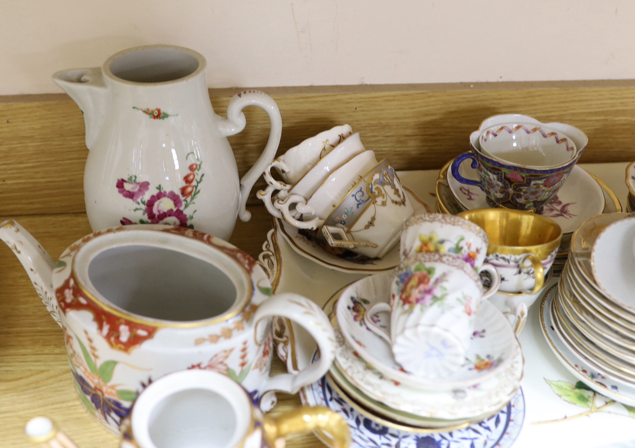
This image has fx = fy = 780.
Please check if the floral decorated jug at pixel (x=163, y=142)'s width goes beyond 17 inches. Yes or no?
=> No.
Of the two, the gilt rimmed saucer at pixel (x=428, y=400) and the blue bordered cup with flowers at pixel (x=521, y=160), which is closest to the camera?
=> The gilt rimmed saucer.
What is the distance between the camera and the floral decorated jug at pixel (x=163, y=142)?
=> ~67.5 centimetres.
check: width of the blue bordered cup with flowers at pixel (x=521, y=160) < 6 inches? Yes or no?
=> Yes.
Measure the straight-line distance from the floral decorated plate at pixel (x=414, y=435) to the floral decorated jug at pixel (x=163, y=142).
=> ~32.2 centimetres.
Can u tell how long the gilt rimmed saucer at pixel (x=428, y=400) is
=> ~12.9 centimetres.
